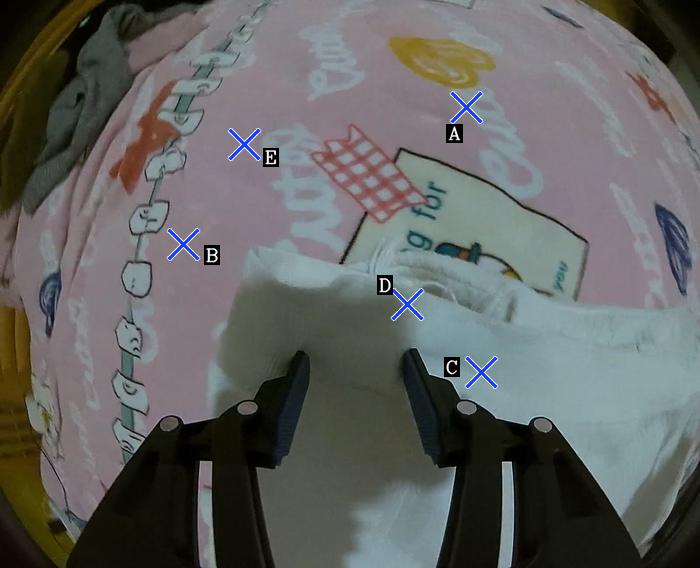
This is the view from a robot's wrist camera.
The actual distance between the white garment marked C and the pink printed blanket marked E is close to 279 millimetres.
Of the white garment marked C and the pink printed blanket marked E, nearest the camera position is the white garment.
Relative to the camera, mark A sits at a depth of 199 millimetres.
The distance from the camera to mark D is 147 millimetres.
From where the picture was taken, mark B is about 216 millimetres away.
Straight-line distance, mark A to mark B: 300 millimetres.
